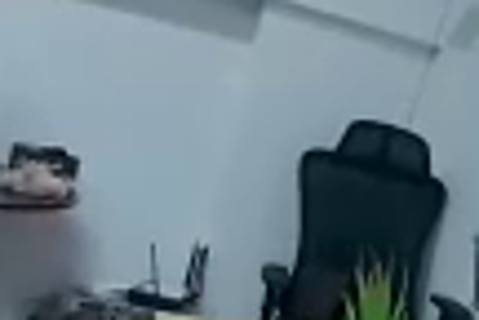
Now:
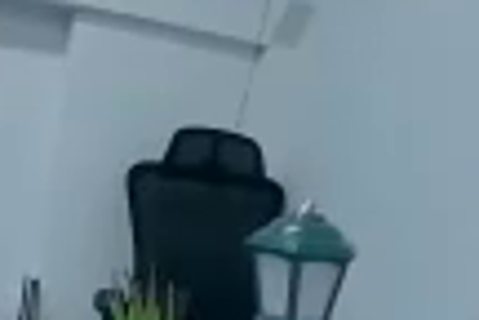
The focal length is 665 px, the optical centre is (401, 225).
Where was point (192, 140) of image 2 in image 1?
[364, 132]
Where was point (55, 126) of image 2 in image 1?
[237, 108]
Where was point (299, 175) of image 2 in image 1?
[464, 176]
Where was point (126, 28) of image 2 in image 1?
[311, 22]
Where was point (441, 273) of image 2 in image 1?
out of view
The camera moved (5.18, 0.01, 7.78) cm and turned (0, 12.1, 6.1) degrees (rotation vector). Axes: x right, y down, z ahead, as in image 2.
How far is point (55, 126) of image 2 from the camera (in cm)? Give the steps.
Match in image 1: (237, 108)
Lens distortion: too large to triangulate
Depth by eye ≈ 204.7 cm
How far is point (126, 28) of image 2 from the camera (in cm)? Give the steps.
Match in image 1: (311, 22)
Lens distortion: too large to triangulate
Depth by eye ≈ 211.5 cm
